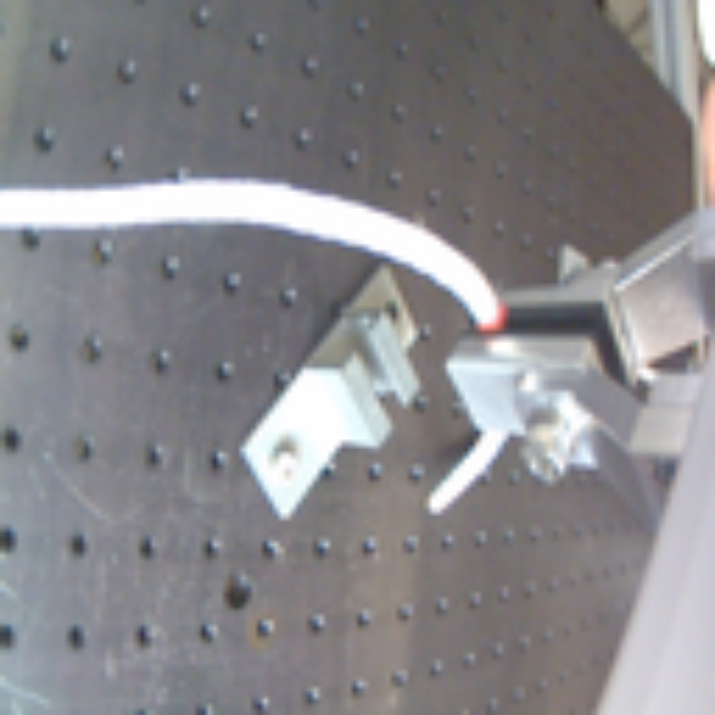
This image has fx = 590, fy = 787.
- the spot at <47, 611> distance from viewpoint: 7.0 in
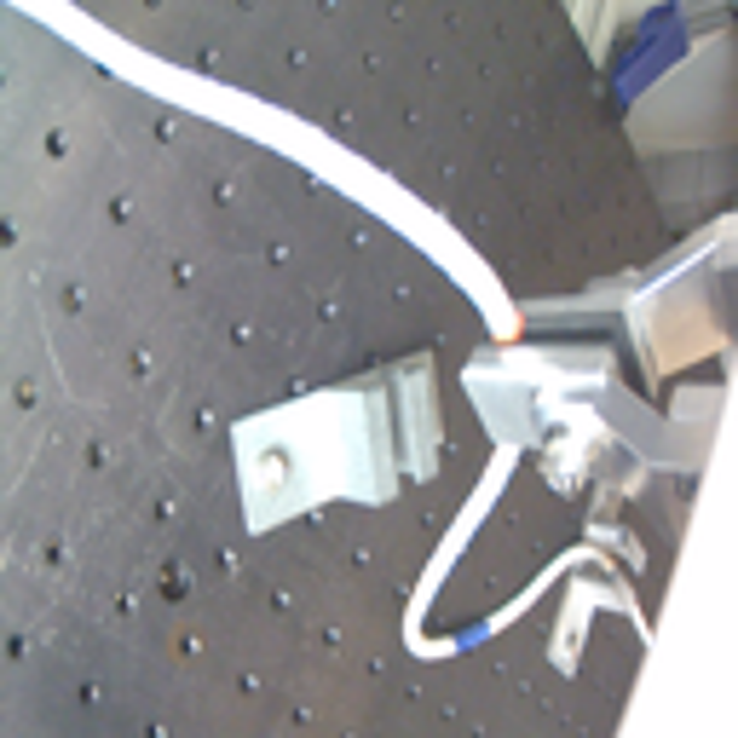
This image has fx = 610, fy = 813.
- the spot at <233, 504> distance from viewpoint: 7.9 in
